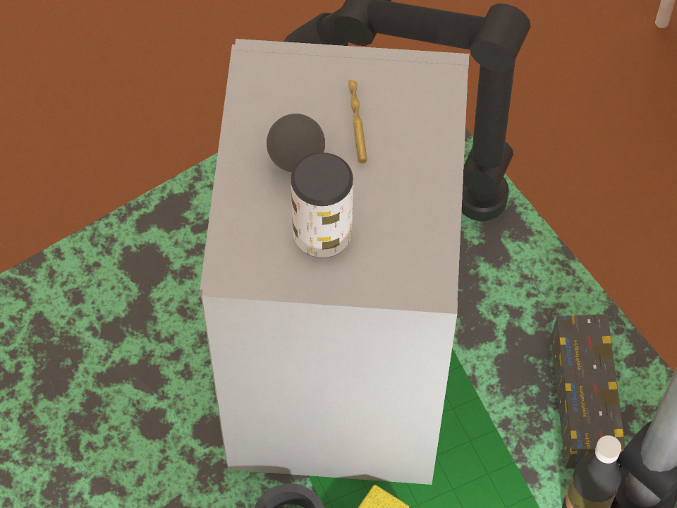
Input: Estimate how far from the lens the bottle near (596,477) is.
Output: 207cm
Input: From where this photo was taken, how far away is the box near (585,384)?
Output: 224cm
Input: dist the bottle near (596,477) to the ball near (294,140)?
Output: 61cm
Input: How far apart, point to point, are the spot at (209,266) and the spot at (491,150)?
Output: 63cm
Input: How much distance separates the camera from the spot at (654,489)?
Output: 210cm
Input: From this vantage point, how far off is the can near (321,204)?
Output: 172cm
